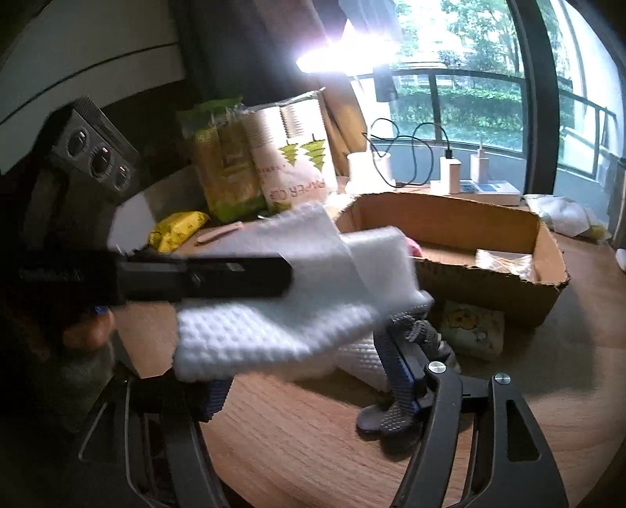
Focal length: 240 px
Looking through the camera, the spot at pixel (x=341, y=197) is about 49 cm away.
Of the spot at pixel (x=363, y=213) and the spot at pixel (x=366, y=382), the camera is closer to the spot at pixel (x=366, y=382).
The spot at pixel (x=207, y=103) has a depth from the camera of 36 cm.
The depth of the spot at pixel (x=483, y=219) is 24 cm.
The camera sees the spot at pixel (x=470, y=199) at a depth of 36 cm.
In this image, the depth of the spot at pixel (x=305, y=120) is roughly 38 cm.
